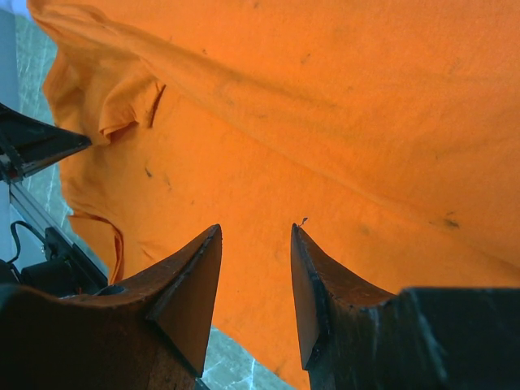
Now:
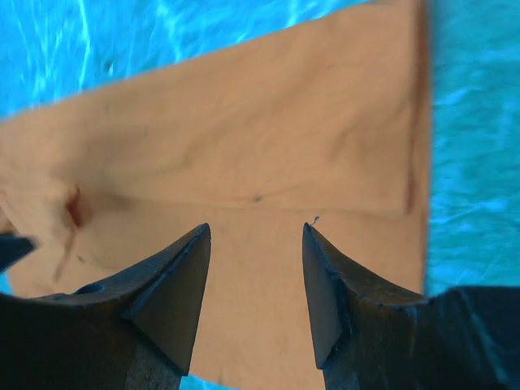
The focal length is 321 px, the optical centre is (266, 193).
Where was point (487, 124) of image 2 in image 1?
out of view
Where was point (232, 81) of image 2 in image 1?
[499, 40]
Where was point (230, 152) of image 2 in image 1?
[433, 141]
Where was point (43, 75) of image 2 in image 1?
out of view
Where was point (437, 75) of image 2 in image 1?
out of view
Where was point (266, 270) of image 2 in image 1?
hidden
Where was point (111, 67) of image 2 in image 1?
out of view
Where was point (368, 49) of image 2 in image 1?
out of view
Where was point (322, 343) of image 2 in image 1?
on the gripper
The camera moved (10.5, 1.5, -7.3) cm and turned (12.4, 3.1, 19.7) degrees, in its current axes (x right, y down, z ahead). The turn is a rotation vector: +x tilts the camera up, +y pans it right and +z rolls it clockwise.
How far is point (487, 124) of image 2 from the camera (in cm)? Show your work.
In image 1: out of view, so can't triangulate
Estimated depth ≈ 17.6 cm
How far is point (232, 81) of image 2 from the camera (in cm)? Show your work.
In image 1: (499, 40)
Lens distortion: small
Without the rotation = (499, 40) rotated by (-12.4, -3.1, -19.7) degrees = (409, 64)
Shift in x = 409 - 232 = 177 px
Pixels from centre = 409 - 266 = 143 px
Depth = (focal length · move right - pixels from centre · move ahead) / shift = (321 · 10.5 - 143 · (-7.3)) / 177 = (3370.5 - (-1043.9)) / 177 = 4414.4 / 177 = 24.9 cm
